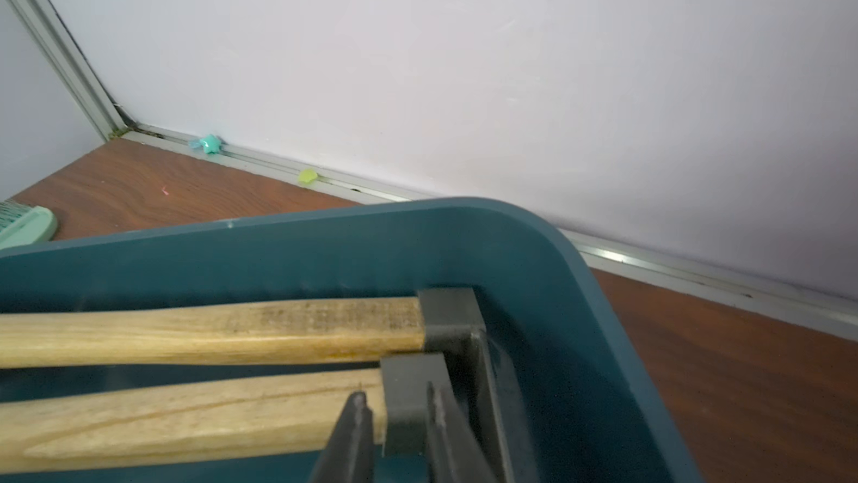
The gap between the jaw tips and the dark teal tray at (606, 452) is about 3.6 inches.
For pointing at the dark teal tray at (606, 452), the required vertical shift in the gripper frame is down.
